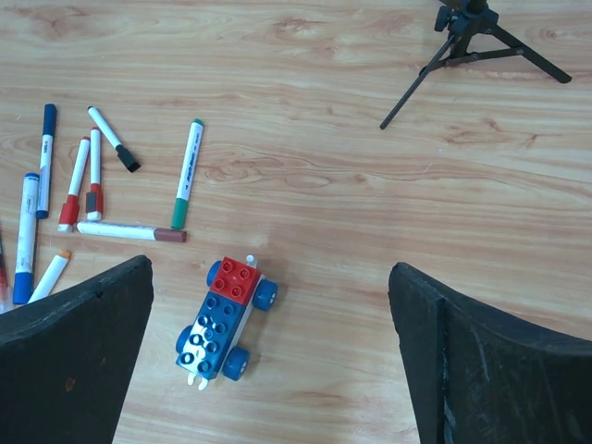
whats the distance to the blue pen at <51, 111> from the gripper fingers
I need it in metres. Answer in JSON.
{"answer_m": 0.438}
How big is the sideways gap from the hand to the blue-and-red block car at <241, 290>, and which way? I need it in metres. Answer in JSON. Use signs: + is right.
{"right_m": -0.030}
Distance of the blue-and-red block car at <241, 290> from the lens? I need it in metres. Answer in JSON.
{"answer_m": 0.325}
